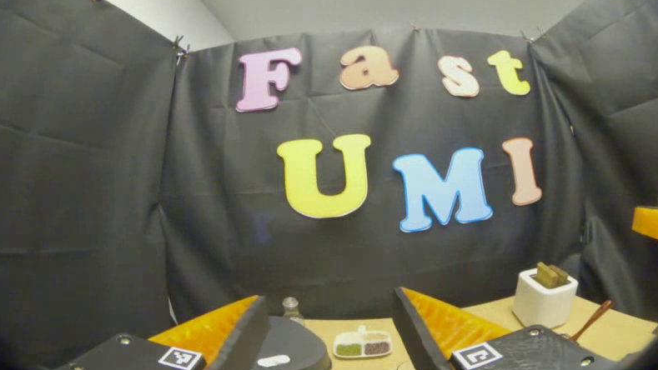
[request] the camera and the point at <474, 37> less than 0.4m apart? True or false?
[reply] false
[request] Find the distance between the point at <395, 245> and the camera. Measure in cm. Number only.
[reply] 90.4
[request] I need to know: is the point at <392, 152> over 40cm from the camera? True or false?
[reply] true
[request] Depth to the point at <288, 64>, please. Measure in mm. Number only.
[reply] 1099
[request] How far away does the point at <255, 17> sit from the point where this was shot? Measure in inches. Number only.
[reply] 103.3
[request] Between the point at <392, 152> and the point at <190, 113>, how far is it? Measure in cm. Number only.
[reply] 92.9
